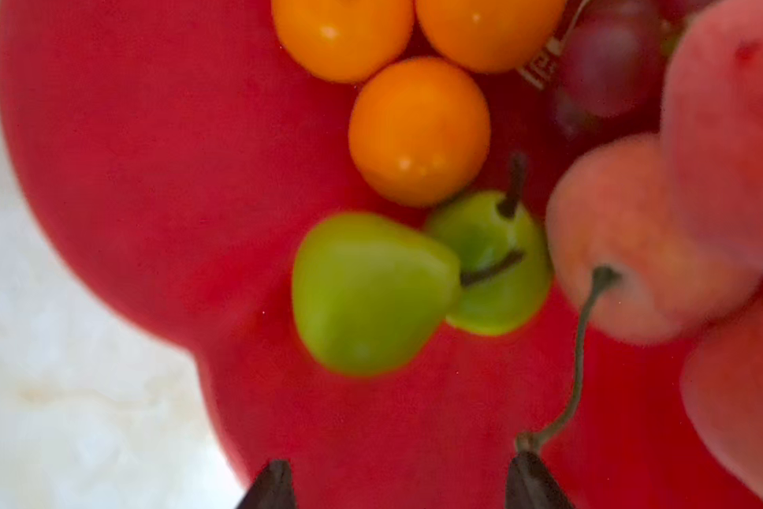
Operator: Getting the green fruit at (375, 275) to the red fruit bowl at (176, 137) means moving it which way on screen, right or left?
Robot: left
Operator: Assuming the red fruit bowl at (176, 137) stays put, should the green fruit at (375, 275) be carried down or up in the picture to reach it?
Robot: up
